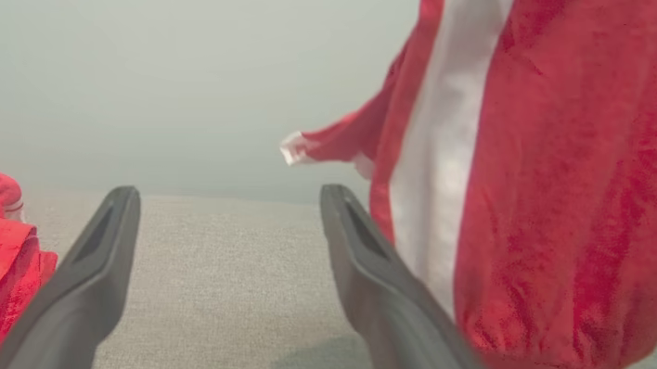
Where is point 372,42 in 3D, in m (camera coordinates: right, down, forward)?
(0.070, -0.226, 0.737)

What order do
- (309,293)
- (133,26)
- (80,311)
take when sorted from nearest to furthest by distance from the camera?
(80,311)
(309,293)
(133,26)

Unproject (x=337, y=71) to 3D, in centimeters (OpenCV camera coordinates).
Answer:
(1.5, -18.1, 74.4)

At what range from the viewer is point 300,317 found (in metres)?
0.340

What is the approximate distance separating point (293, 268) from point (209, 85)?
1.363 ft

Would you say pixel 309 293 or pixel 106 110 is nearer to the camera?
pixel 309 293

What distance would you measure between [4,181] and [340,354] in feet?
0.877

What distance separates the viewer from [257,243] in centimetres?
42.8

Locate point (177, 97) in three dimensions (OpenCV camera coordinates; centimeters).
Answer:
(-23.9, -13.7, 70.2)

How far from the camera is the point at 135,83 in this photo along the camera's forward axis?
0.676 m

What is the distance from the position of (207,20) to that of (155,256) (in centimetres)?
42.4

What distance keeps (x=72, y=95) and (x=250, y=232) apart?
0.430 metres

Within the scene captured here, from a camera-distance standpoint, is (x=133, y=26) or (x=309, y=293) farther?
(x=133, y=26)

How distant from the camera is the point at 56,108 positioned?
663 mm

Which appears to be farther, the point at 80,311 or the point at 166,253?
the point at 166,253

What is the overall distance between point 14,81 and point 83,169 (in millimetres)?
180

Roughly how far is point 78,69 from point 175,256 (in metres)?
0.439

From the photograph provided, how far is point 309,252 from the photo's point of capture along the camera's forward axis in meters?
0.424

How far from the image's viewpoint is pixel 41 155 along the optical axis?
2.259 ft

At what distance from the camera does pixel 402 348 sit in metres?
0.072

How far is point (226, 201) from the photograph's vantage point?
1.683 ft

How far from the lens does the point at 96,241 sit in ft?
0.268

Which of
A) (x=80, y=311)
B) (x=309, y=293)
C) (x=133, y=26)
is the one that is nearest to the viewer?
(x=80, y=311)
